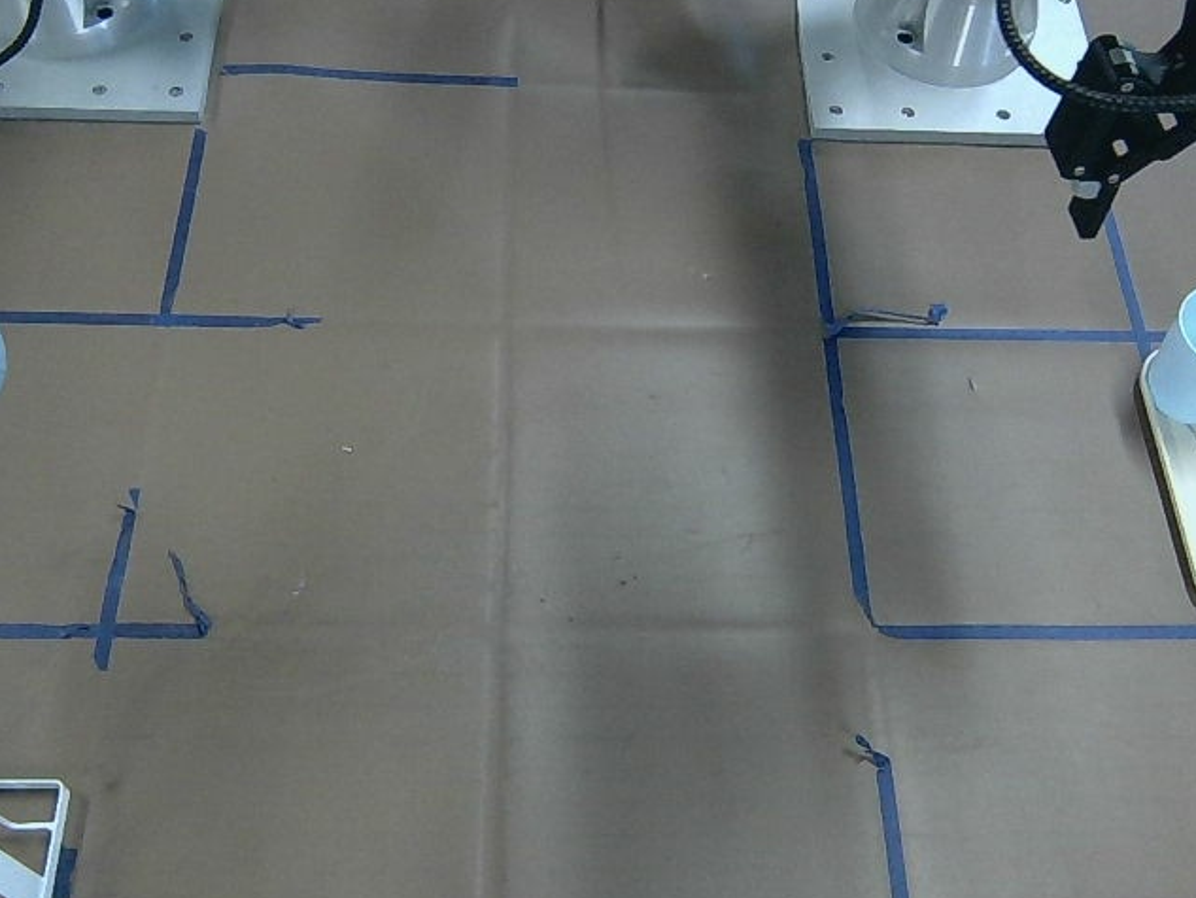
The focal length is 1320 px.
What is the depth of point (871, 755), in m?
0.823
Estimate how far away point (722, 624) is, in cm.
86.3
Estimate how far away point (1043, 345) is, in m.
0.988
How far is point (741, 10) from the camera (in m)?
1.135
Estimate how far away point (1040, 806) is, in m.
0.815
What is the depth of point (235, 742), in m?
0.809
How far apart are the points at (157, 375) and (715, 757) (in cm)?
47.3
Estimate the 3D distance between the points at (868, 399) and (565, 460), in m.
0.225
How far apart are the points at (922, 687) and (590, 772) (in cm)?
22.2
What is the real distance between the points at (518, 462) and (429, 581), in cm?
10.6
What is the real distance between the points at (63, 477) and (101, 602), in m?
0.100
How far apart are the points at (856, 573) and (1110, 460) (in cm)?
21.2
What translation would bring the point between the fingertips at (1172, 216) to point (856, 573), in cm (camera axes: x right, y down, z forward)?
-10.3, 19.8, 25.6
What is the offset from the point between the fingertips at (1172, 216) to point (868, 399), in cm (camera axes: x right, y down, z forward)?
-8.2, 7.9, 32.1
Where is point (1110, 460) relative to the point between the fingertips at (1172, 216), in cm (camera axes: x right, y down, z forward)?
8.8, 12.3, 30.9
